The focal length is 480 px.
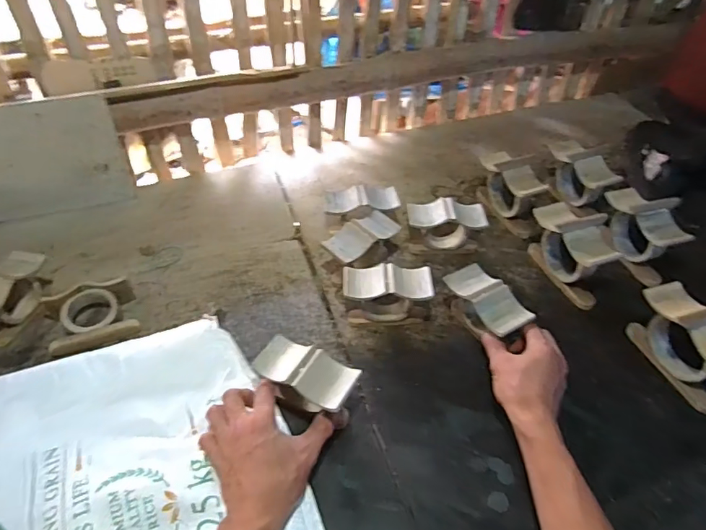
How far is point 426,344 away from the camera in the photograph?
635 mm

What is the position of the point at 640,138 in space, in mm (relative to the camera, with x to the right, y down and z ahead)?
(542, -239, 914)

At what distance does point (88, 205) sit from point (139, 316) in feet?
0.940

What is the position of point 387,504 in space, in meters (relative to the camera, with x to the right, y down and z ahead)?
(0.034, 0.239, 0.484)

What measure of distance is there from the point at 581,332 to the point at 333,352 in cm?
32.8

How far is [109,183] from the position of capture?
827mm

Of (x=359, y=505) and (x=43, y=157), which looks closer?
(x=359, y=505)

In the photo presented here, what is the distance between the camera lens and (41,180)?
0.776 metres

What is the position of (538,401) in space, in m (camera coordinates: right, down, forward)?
(0.184, 0.135, 0.482)

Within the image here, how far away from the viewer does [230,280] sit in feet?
2.353

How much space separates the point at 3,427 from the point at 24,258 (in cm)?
21.9

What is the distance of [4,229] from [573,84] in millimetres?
1165

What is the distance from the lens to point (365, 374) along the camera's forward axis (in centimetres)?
59.7

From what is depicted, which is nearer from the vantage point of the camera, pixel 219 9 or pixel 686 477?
pixel 686 477

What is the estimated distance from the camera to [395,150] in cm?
96.5

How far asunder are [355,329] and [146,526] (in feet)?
1.048

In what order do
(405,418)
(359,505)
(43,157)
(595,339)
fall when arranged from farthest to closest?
(43,157)
(595,339)
(405,418)
(359,505)

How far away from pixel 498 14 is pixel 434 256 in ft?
1.766

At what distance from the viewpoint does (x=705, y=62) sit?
3.250 ft

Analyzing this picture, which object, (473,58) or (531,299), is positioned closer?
(531,299)

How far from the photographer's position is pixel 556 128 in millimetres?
998

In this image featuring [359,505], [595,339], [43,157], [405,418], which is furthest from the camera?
[43,157]

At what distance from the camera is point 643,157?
837 mm
